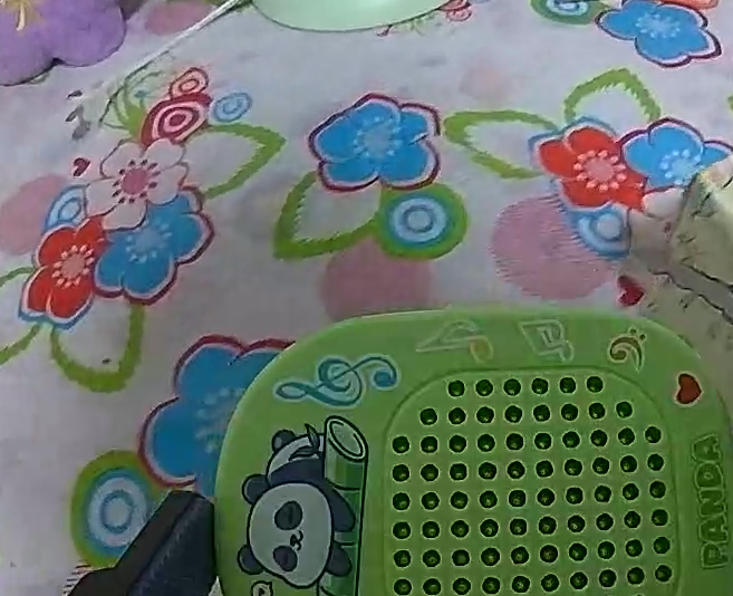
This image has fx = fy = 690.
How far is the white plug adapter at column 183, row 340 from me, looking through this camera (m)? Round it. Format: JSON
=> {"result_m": null}
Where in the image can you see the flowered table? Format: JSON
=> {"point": [358, 68]}
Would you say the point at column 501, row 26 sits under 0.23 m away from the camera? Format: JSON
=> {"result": false}
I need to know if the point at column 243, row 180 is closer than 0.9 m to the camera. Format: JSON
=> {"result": true}
